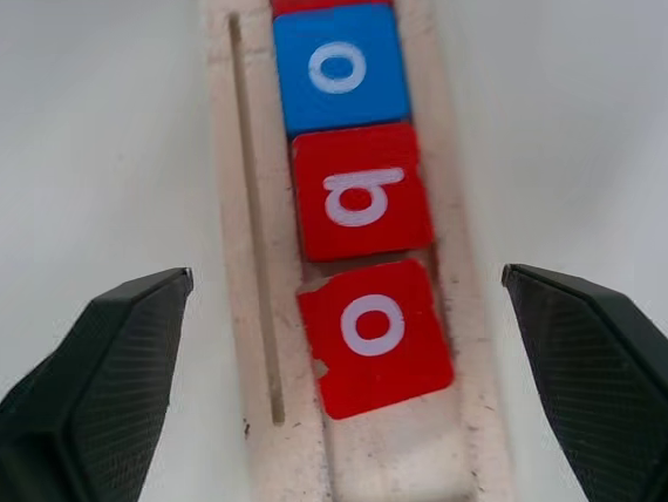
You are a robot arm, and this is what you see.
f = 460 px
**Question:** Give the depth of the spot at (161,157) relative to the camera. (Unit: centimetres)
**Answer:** It's roughly 13.1 cm from the lens.

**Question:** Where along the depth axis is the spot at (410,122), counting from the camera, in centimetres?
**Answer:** 11.1 cm or so.

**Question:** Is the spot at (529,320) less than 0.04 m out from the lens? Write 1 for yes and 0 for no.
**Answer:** 0

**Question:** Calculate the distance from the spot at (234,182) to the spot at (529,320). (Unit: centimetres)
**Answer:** Around 7.2 cm, point to point.

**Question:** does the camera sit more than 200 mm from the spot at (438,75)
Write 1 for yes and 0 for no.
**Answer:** 0

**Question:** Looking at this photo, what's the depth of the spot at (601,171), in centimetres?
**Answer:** Close to 12.7 cm.

